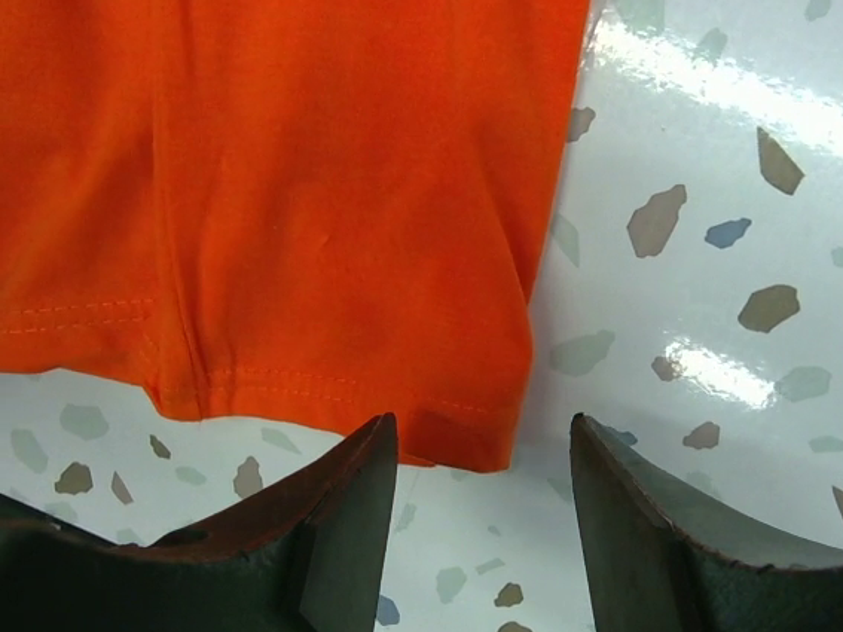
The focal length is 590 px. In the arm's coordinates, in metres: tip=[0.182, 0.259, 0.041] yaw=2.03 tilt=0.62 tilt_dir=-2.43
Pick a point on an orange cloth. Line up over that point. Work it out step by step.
Orange cloth: pixel (275, 201)
Spot straight below the gripper: (495, 403)
Gap right in the picture ≈ -0.062 m
Gap up in the picture ≈ 0.055 m
Picture right, in the arm's axes = (cos(yaw), sin(yaw)) = (cos(2.03), sin(2.03)) = (-0.443, 0.896)
Picture up, in the arm's axes = (-sin(yaw), cos(yaw)) = (-0.896, -0.443)
Move = gap right * picture right + gap up * picture up = -0.062 * (-0.443, 0.896) + 0.055 * (-0.896, -0.443) = (-0.022, -0.080) m
New position = tip + move = (0.182, 0.259) + (-0.022, -0.080) = (0.160, 0.179) m
Length of the move = sqrt((-0.022)^2 + (-0.080)^2) = 0.083 m
Already lined up (within 0.02 m)? 0.083 >= 0.02, so no
